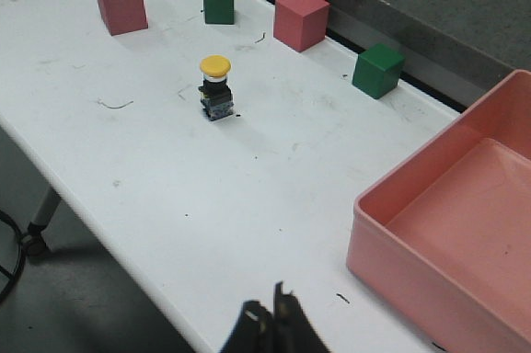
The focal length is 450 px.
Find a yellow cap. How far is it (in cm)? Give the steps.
Position in the image: (215, 66)
Endpoints: (200, 66), (230, 66)
Apparent size = 230 - 200 = 30 px
Actual size: about 3.7 cm
Depth = focal length * actual size / apparent size = 450 * 3.7 / 30 = 55.5 cm
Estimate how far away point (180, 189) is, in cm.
53.4
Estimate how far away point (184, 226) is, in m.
0.503
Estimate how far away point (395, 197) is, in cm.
47.5
